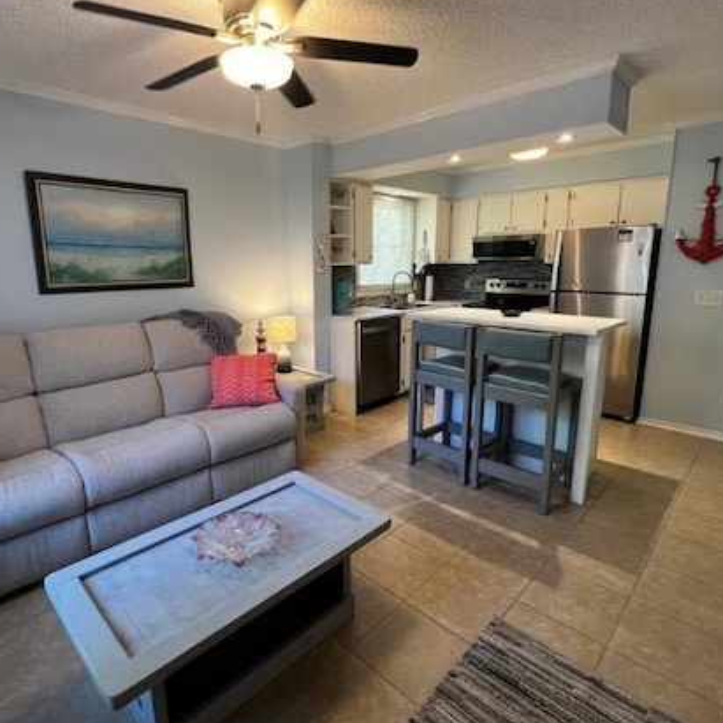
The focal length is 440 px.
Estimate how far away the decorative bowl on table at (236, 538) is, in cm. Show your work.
Edges: (195, 549), (281, 527)
Actual size ≈ 32.1 cm
Size in pixels = sqrt((281 - 195)^2 + (549 - 527)^2) = 89 px
Depth = focal length * actual size / size in pixels = 440 * 32.1 / 89 = 158.7 cm
